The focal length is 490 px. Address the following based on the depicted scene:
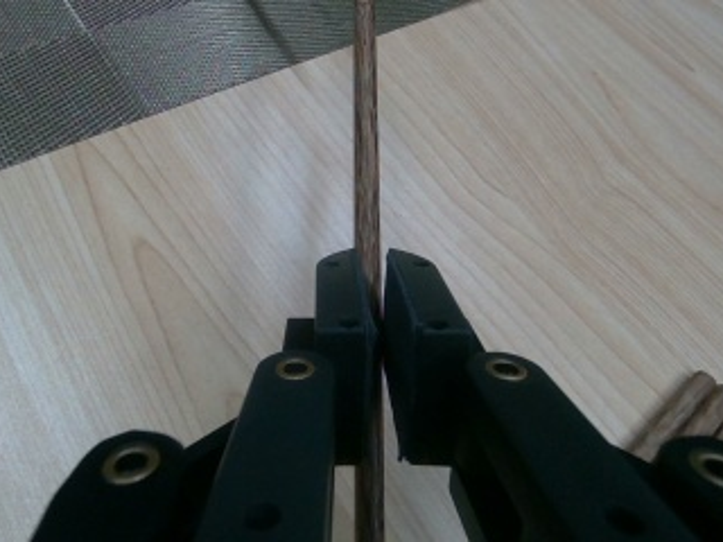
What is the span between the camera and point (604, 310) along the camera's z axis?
0.615ft

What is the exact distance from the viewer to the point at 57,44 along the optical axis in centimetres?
18.2

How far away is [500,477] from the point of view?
0.063 meters

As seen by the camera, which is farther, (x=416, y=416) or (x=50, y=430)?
(x=50, y=430)

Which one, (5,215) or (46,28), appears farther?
(46,28)

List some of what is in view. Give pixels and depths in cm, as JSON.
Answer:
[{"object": "woven mat", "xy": [125, 57], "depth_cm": 18.6}]

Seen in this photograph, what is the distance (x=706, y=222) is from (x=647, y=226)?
3.1cm

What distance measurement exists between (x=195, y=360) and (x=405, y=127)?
12.5 centimetres

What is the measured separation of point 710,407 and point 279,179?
0.167 metres

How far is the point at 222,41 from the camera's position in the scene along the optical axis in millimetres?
202

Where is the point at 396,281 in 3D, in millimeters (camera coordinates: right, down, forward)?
(7, 2, 97)

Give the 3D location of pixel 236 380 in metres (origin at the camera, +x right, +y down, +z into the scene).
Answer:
(-0.038, 0.033, 0.144)

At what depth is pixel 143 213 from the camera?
0.160 metres

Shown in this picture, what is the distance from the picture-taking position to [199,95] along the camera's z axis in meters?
0.187

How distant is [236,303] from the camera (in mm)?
154

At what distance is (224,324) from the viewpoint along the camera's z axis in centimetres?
15.0

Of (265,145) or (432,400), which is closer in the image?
(432,400)

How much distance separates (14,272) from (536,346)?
171 mm
